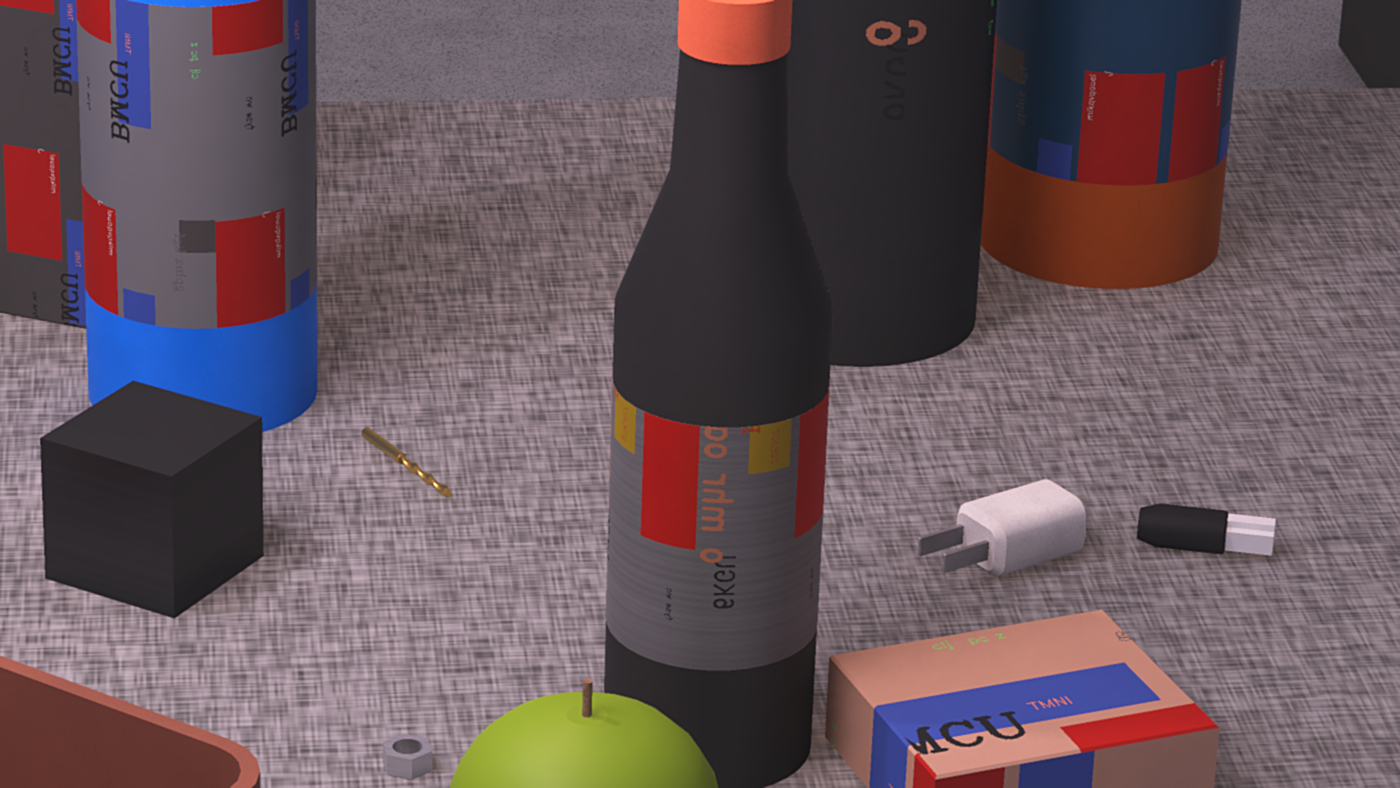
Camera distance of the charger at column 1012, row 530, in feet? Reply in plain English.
The estimated depth of the charger at column 1012, row 530 from the camera is 4.4 feet.
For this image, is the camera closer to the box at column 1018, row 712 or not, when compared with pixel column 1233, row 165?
yes
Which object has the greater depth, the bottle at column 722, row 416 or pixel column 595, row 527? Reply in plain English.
Between the bottle at column 722, row 416 and pixel column 595, row 527, the one lying at greater depth is pixel column 595, row 527.
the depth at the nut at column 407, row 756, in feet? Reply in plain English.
The nut at column 407, row 756 appears at a camera distance of 4.0 feet.
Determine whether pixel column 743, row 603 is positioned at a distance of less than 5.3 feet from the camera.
yes
